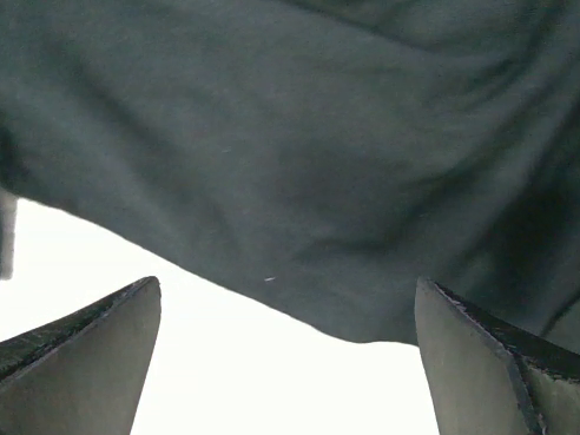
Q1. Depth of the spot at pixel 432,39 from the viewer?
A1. Approx. 156 millimeters.

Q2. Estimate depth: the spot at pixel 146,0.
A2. Approx. 174 millimeters.

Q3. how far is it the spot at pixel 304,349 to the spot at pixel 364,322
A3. Approx. 35 millimeters.

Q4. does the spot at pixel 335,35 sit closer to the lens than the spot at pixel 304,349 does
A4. Yep.

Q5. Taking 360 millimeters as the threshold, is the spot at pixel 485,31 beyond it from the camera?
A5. Nope.

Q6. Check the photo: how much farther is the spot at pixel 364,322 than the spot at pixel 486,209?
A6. Approx. 35 millimeters.

